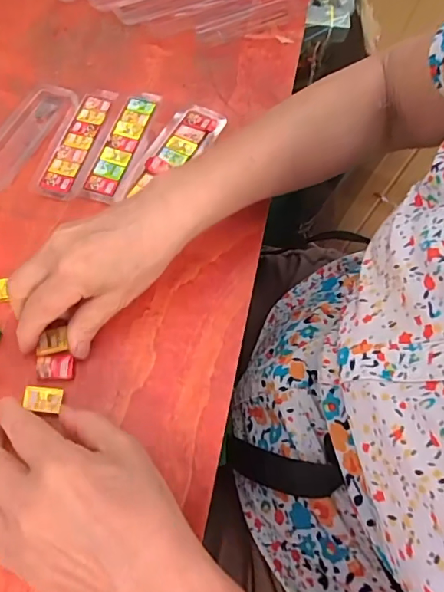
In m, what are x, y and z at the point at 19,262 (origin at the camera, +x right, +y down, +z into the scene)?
(-0.168, -0.029, 0.338)

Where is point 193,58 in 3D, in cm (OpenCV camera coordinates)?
(-3.8, -25.6, 46.9)

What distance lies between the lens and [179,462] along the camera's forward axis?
0.297 m

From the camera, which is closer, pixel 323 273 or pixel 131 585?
pixel 131 585

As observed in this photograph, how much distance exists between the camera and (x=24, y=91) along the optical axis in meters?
0.412

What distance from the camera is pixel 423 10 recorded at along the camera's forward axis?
83.6 cm

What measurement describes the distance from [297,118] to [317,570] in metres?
0.311

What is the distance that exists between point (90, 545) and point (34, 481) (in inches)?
1.53

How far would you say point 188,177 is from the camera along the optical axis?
0.298 metres

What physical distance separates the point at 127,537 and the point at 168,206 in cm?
18.5

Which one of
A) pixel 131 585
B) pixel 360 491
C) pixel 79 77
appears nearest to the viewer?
pixel 131 585

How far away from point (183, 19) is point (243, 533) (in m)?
0.510

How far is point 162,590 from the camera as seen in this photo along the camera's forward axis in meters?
0.211

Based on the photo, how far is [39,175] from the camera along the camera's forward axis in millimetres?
367

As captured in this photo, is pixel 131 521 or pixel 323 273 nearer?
pixel 131 521

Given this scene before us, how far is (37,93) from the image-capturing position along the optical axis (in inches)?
16.17

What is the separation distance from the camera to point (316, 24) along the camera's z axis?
23.29 inches

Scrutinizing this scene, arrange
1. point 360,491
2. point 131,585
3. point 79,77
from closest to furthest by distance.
point 131,585
point 360,491
point 79,77

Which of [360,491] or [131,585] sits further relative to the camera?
[360,491]

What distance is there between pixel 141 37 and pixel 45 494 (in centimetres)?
46.5

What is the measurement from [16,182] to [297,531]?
34.7 cm

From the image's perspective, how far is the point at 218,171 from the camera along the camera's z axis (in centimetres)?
30.1

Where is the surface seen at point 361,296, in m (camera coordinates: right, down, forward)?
(0.077, -0.003, 0.304)
